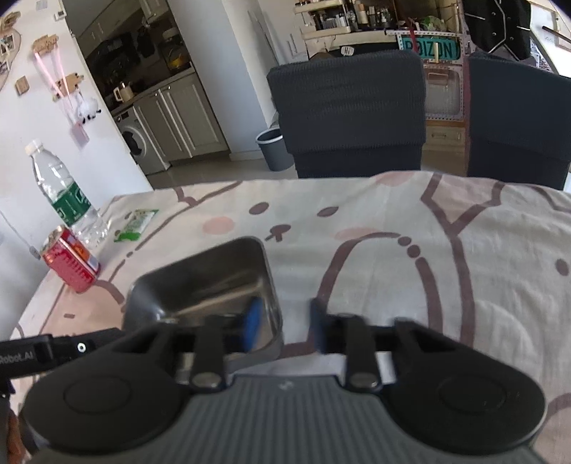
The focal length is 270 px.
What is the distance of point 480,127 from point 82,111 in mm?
1333

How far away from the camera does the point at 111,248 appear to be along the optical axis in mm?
368

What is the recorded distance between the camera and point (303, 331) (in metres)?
0.197

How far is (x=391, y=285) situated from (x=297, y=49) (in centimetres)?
225.6

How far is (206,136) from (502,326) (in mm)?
2418

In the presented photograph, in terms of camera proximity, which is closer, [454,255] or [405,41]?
[454,255]

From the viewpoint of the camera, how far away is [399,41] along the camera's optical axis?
111.6 cm

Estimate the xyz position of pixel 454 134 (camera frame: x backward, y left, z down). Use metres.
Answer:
(-1.392, -1.116, -0.714)

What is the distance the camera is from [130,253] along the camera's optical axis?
0.341 meters

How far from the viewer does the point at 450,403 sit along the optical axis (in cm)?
4.2

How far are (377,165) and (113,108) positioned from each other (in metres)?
3.134

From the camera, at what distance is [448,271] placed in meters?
0.193

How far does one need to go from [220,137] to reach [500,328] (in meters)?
2.325

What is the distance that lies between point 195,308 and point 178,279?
0.028 m

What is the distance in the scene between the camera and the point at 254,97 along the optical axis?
5.666ft

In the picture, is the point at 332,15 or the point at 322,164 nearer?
the point at 322,164

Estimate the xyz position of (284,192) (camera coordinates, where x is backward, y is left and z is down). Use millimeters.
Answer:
(-331, 2, -63)

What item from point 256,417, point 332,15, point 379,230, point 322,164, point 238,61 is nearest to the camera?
point 256,417

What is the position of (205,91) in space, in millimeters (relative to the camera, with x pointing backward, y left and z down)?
(-1791, 639, -1192)

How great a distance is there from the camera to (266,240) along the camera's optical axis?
0.919ft

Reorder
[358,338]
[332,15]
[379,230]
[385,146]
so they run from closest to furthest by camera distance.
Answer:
1. [358,338]
2. [379,230]
3. [385,146]
4. [332,15]

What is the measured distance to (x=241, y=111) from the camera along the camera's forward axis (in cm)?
184.9

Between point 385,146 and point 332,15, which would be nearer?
point 385,146
